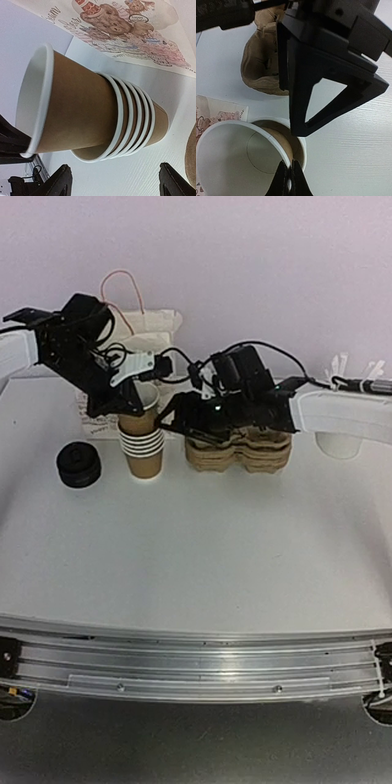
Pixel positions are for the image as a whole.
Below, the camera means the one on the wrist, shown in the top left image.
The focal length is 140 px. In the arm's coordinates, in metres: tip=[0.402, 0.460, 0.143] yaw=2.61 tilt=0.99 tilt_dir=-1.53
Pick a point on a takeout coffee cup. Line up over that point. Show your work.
Takeout coffee cup: pixel (69, 103)
Where the gripper would land: (175, 154)
Gap right in the image ≈ 0.000 m
Gap up in the image ≈ 0.043 m
Image right, in the arm's axes = (cos(yaw), sin(yaw)) = (cos(2.61), sin(2.61)) = (-0.862, 0.507)
Image up, in the arm's axes = (-sin(yaw), cos(yaw)) = (-0.507, -0.862)
Move = gap right × image right + gap up × image up = 0.000 × (-0.862, 0.507) + 0.043 × (-0.507, -0.862) = (-0.022, -0.037) m
Goal = tip + move = (0.402, 0.460) + (-0.022, -0.037) = (0.380, 0.423) m
Distance to move = √((-0.022)² + (-0.037)²) = 0.043 m
Lined up already (within 0.02 m)? 0.043 ≥ 0.02, so no
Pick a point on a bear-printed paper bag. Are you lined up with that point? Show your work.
Bear-printed paper bag: pixel (131, 28)
Where the gripper would land: (175, 154)
Gap right in the image ≈ 0.013 m, ignoring height (the point only appears left of the landing spot because of the viewpoint)
Gap up in the image ≈ 0.138 m
Image right, in the arm's axes = (cos(yaw), sin(yaw)) = (cos(2.61), sin(2.61)) = (-0.862, 0.507)
Image up, in the arm's axes = (-sin(yaw), cos(yaw)) = (-0.507, -0.862)
Move = gap right × image right + gap up × image up = 0.013 × (-0.862, 0.507) + 0.138 × (-0.507, -0.862) = (-0.081, -0.112) m
Goal = tip + move = (0.402, 0.460) + (-0.081, -0.112) = (0.321, 0.348) m
Distance to move = √((-0.081)² + (-0.112)²) = 0.138 m
Lined up (within 0.02 m)? 0.138 ≥ 0.02, so no
